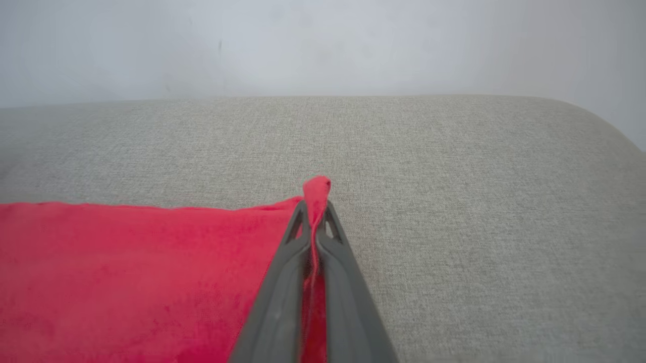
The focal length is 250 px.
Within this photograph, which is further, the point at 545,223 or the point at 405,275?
the point at 545,223

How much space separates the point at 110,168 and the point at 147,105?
4.53 inches

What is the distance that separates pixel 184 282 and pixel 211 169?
0.095 meters

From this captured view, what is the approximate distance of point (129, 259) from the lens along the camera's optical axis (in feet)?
0.435

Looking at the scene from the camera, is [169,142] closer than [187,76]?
Yes

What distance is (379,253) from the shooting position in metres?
0.141

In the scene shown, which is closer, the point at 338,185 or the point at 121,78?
the point at 338,185

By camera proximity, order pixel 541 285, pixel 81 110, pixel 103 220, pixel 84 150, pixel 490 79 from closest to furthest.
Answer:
pixel 541 285 → pixel 103 220 → pixel 84 150 → pixel 81 110 → pixel 490 79

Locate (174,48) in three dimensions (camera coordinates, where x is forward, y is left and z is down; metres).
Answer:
(0.371, 0.231, -0.235)

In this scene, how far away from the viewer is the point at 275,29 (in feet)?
1.141

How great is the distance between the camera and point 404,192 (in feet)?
0.553

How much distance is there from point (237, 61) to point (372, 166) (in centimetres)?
32.4

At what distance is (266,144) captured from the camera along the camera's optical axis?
20.7 centimetres

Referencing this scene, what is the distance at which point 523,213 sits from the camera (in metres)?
0.157

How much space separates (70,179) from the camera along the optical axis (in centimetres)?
18.8

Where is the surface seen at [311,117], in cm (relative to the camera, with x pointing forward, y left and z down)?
(23.5, 1.2, -7.9)

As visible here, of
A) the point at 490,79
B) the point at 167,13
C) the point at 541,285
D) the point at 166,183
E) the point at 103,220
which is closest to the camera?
the point at 541,285

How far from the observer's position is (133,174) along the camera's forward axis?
188 mm

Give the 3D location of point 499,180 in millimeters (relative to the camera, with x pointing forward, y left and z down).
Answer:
(176, -127, -14)

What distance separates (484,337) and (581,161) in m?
0.183

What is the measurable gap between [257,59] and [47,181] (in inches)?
11.98

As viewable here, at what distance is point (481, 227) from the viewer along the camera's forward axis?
0.494 feet

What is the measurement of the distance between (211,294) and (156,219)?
68mm
